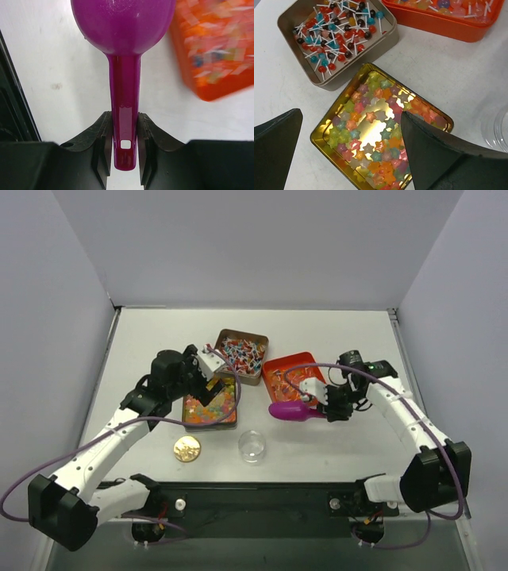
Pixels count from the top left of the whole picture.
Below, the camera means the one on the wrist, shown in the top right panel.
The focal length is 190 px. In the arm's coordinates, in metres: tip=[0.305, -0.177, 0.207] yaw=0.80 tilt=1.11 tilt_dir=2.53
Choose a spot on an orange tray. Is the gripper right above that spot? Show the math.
Orange tray: pixel (433, 23)
Going straight down, the gripper lands at: (387, 123)
Gap right in the image: about 0.086 m
Gap up in the image: about 0.164 m
Image right, in the arm's axes = (cos(yaw), sin(yaw)) = (cos(0.80), sin(0.80)) = (0.697, 0.717)
Image up, in the arm's axes = (-sin(yaw), cos(yaw)) = (-0.717, 0.697)
Move = gap right * image right + gap up * image up = 0.086 * (0.697, 0.717) + 0.164 * (-0.717, 0.697) = (-0.058, 0.176) m
Target = tip + move = (0.305, -0.177) + (-0.058, 0.176) = (0.247, -0.001) m
Length of the move = sqrt((-0.058)^2 + 0.176^2) = 0.185 m
Lined up (within 0.02 m)? 0.185 >= 0.02, so no
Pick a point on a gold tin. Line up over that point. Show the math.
Gold tin: pixel (320, 140)
Going straight down, the gripper lands at: (387, 123)
Gap right in the image: about -0.119 m
Gap up in the image: about -0.032 m
Image right, in the arm's axes = (cos(yaw), sin(yaw)) = (cos(0.80), sin(0.80)) = (0.697, 0.717)
Image up, in the arm's axes = (-sin(yaw), cos(yaw)) = (-0.717, 0.697)
Move = gap right * image right + gap up * image up = -0.119 * (0.697, 0.717) + (-0.032) * (-0.717, 0.697) = (-0.060, -0.108) m
Target = tip + move = (0.305, -0.177) + (-0.060, -0.108) = (0.245, -0.285) m
Length of the move = sqrt((-0.060)^2 + (-0.108)^2) = 0.124 m
Lined up before moving (within 0.02 m)? 0.124 >= 0.02, so no
